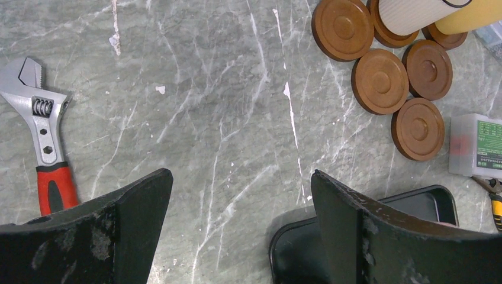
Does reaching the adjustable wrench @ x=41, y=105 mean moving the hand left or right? Left
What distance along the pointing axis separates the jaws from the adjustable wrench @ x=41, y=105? 5 in
